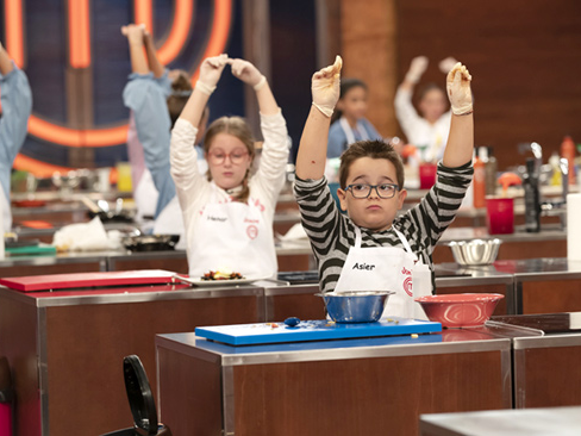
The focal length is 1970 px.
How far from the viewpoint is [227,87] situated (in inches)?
754

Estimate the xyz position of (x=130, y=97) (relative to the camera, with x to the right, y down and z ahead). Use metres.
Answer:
(-0.73, -0.55, 9.00)

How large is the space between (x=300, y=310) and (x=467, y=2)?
11.9 meters

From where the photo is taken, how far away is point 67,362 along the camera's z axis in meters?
5.92

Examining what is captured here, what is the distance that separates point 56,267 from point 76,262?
0.08 metres

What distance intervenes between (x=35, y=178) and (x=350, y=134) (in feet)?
12.9

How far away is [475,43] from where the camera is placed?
17.8 metres

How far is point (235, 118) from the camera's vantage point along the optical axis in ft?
23.5

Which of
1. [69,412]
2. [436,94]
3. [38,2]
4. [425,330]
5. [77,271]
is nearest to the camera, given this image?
[425,330]

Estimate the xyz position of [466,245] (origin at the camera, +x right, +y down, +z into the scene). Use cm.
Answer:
(60, 10, 677)

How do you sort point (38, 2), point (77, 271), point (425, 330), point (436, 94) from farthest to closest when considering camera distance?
point (38, 2) → point (436, 94) → point (77, 271) → point (425, 330)

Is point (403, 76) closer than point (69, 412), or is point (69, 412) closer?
point (69, 412)

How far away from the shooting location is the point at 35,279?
6327 millimetres

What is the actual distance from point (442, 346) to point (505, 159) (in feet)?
45.7

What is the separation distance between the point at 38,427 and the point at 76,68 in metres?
12.9

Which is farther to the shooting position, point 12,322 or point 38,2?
point 38,2

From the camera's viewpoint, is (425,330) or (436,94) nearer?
(425,330)

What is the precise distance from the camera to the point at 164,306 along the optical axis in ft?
20.1

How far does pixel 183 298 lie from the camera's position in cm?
614

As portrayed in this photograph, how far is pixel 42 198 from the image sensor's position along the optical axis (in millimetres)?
15307

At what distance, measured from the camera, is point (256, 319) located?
20.4 feet

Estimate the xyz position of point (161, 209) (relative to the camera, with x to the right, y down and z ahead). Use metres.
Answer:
(-0.61, -0.04, 9.24)

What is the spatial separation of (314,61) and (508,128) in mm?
2115
